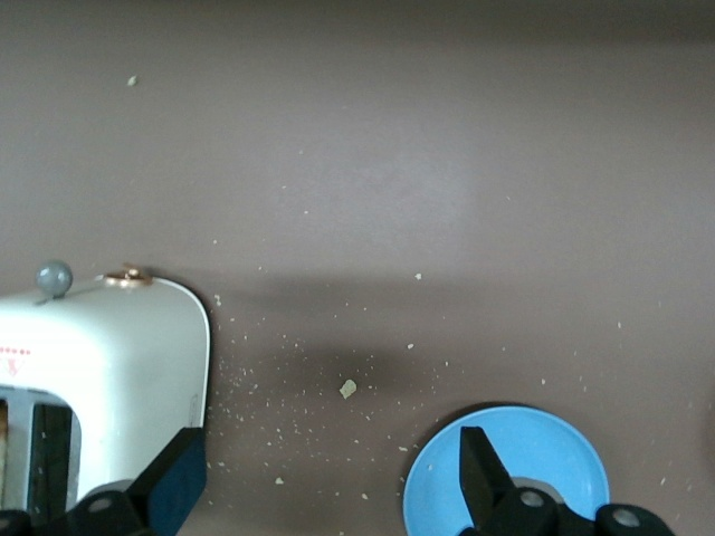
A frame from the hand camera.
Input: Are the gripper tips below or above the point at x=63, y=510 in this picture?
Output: In the picture, the gripper tips are above the point at x=63, y=510.
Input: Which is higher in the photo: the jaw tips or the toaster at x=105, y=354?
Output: The toaster at x=105, y=354 is higher in the photo.
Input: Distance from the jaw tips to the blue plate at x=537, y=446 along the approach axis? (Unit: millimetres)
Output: 251 millimetres ahead.
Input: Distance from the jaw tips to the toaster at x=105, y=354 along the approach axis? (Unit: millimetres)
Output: 109 millimetres ahead.
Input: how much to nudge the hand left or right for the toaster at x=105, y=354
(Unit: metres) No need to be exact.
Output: 0.15 metres left, roughly.
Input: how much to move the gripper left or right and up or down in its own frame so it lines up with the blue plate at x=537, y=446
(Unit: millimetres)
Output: Move 185 millimetres right and 132 millimetres down.
